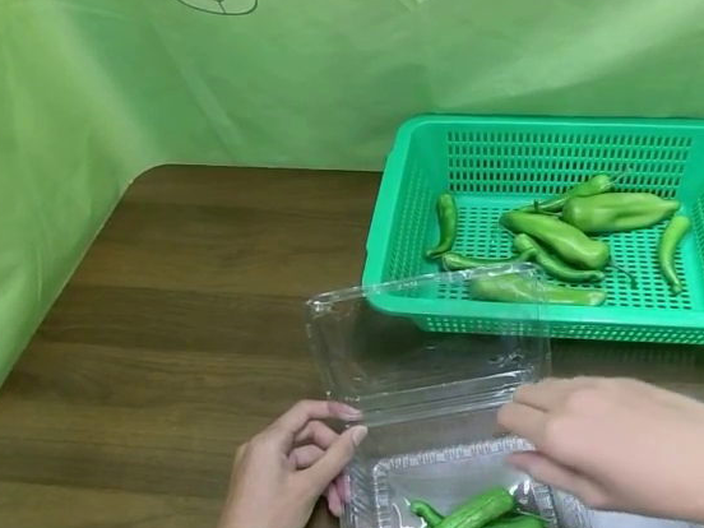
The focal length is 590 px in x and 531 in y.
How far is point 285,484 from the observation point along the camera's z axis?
0.41 m

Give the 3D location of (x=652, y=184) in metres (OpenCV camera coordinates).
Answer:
(0.315, -0.095, 0.582)

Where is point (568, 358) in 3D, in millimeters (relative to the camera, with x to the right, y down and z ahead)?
(192, 95, 506)

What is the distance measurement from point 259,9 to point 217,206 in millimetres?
264

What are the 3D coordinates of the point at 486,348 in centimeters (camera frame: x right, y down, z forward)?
(10.7, 7.6, 46.2)

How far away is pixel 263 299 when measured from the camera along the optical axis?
625 millimetres

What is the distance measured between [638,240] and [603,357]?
0.523ft

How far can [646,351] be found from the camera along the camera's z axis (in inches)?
19.79

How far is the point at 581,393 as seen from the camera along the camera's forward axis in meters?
0.29

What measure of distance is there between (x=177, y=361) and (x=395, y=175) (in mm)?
286

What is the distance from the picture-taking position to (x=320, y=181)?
29.06 inches

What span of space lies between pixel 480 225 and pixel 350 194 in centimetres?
17.1

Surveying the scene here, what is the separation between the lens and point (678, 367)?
1.605ft

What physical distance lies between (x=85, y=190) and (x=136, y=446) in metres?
0.31

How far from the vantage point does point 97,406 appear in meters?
0.58

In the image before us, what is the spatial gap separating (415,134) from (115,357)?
1.234 feet

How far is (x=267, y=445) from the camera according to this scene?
422 millimetres

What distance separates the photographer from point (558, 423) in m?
0.28
